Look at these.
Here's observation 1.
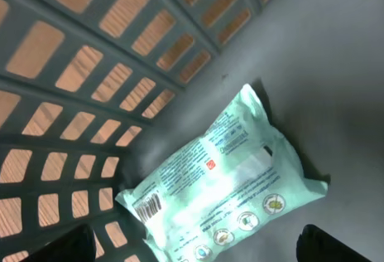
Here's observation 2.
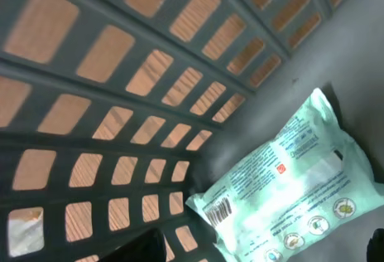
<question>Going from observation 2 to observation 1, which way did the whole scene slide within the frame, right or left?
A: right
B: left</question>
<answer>B</answer>
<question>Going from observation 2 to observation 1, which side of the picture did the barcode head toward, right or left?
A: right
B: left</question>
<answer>B</answer>
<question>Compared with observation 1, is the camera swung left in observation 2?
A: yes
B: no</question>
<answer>A</answer>
